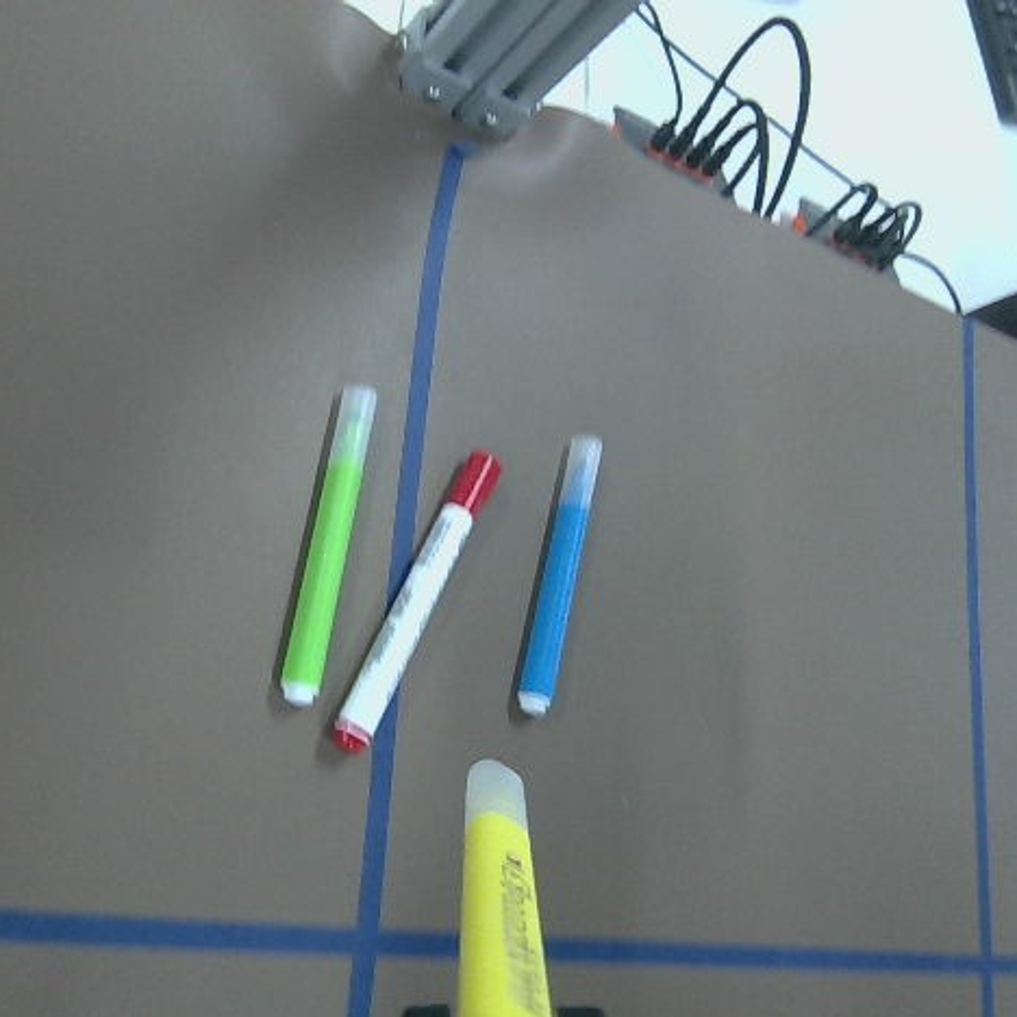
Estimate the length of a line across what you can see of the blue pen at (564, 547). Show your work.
True size ≈ 13.8 cm
Edge pixels: (532, 713), (587, 436)
Apparent size = √((587 − 532)² + (713 − 436)²) = 282 px
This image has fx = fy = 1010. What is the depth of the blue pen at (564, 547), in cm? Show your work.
Depth = focal length × true size ÷ apparent size = 1010 × 13.8 ÷ 282 = 49.4 cm
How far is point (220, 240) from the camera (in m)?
0.427
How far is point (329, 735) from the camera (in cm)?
41.0
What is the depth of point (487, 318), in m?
0.488
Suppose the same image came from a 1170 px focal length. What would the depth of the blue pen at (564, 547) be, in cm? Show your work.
Depth = focal length × true size ÷ apparent size = 1170 × 13.8 ÷ 282 = 57.3 cm
